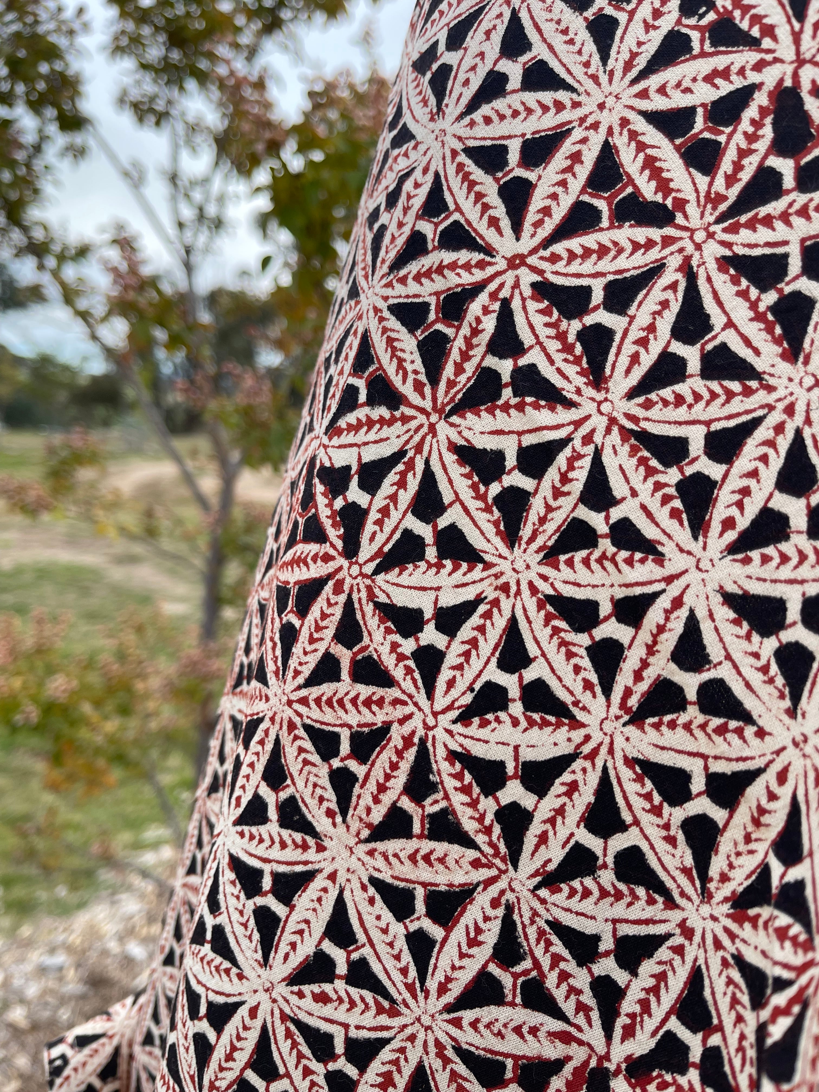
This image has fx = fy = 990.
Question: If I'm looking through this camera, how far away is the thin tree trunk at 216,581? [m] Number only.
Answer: 2.68

